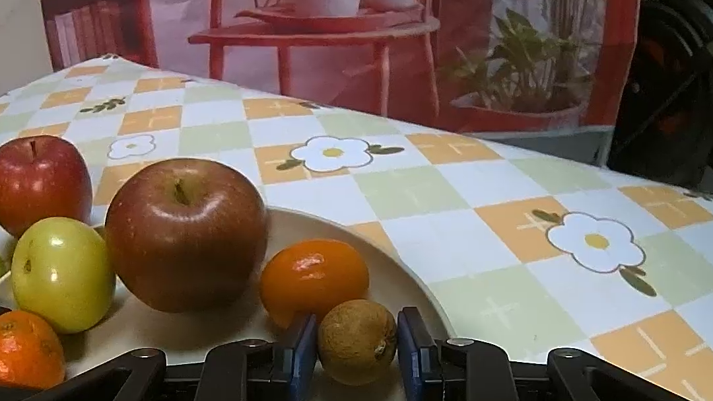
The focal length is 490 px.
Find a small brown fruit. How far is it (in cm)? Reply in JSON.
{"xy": [357, 341], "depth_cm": 13.1}
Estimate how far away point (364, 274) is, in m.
0.182
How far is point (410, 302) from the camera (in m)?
0.173
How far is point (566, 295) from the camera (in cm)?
20.9
